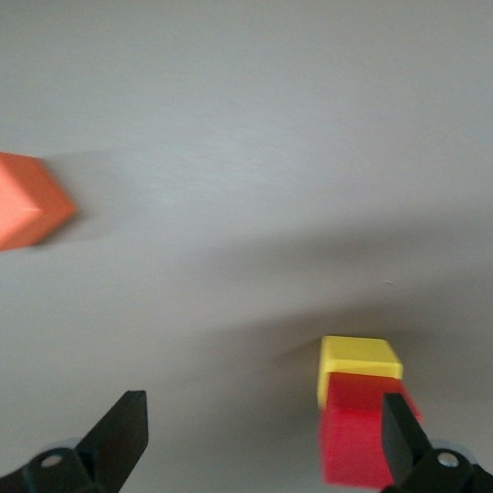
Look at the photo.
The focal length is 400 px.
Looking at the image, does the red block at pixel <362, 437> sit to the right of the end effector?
yes
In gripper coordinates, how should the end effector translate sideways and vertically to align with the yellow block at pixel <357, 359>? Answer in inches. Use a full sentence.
The in-plane displacement from the gripper axis to the yellow block at pixel <357, 359> amounts to 2.2 in right and 0.9 in down.
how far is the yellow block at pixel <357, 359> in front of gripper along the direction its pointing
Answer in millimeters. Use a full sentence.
Depth-wise, along the approach, the yellow block at pixel <357, 359> lies in front of the fingers by 112 mm.
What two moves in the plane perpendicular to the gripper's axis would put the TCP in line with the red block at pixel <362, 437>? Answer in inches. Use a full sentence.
In the gripper's own frame, pointing the fingers straight at the red block at pixel <362, 437> calls for a shift of 2.0 in right and 1.8 in down.
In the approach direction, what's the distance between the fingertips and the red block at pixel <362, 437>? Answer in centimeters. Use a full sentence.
Along the gripper's pointing direction, the red block at pixel <362, 437> lies ahead of the fingertips by 5.4 cm.
